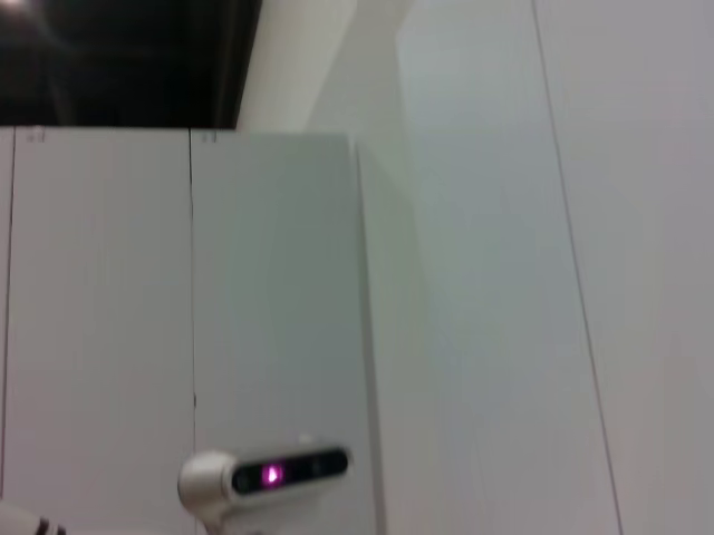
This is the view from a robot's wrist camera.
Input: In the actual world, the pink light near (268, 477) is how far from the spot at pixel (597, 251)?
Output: Roughly 396mm.
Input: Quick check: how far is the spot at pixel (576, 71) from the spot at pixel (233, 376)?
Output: Roughly 887mm.
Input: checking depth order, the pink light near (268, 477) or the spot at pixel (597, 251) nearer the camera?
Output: The pink light near (268, 477).
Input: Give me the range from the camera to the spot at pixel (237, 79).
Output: Roughly 3105mm.
